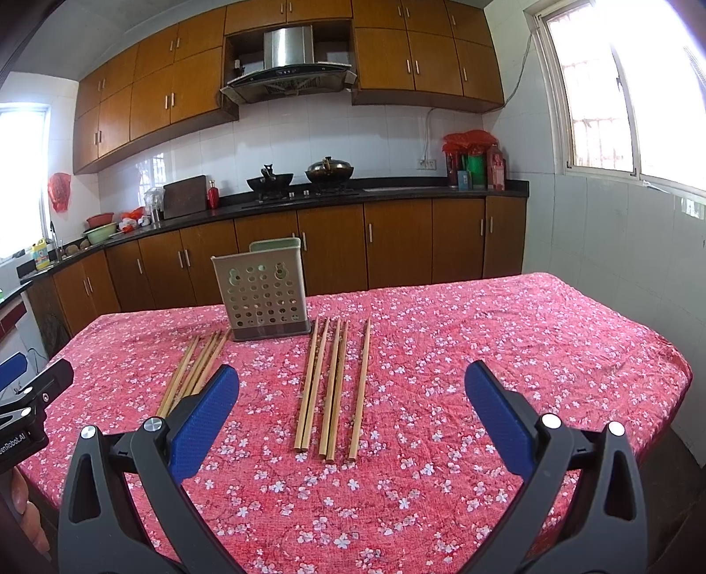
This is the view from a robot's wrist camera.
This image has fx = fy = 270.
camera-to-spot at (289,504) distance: 7 inches
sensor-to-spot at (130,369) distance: 13 inches
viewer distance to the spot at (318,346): 15 inches
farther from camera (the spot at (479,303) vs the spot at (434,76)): the spot at (434,76)
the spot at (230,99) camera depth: 58 inches
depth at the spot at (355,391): 12 inches
